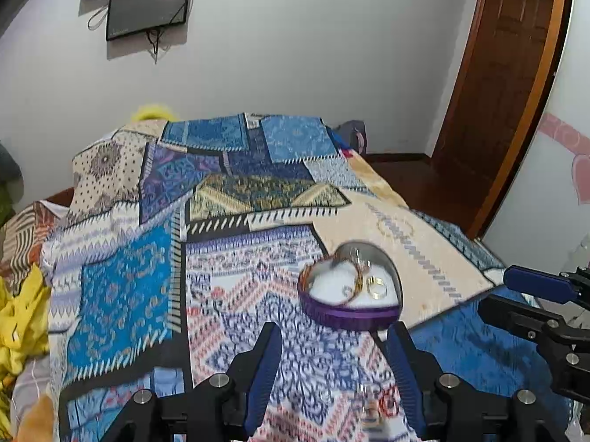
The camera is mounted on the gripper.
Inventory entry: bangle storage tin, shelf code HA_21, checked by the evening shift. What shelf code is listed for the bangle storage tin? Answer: The shelf code listed is HA_21.
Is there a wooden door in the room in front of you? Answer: Yes, there is a brown wooden door on the right side of the room.
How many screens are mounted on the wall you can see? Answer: There is one screen mounted on the wall.
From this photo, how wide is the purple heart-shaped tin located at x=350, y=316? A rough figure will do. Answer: Approximately 10 cm.
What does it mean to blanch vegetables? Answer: Boil them briefly, then cool them in ice water.
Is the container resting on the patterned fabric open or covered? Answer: The container is open, so its contents can be seen.
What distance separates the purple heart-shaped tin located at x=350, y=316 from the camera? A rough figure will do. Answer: Approximately 23 cm.
